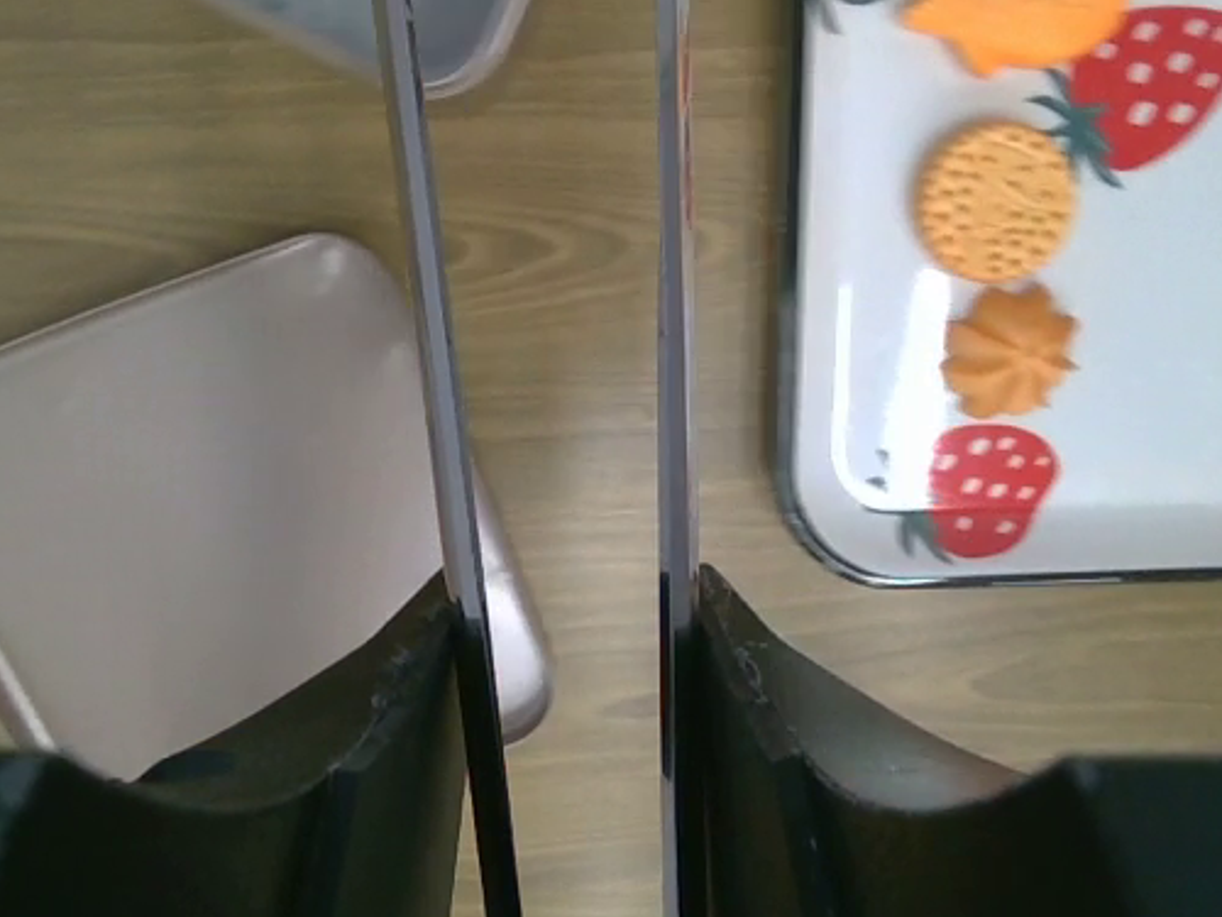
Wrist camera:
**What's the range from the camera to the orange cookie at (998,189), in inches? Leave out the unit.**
11.4

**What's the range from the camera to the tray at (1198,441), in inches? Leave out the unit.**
12.7

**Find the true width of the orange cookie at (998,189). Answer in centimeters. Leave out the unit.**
4.9

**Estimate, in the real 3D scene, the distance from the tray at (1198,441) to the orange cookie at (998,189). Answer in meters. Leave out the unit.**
0.118

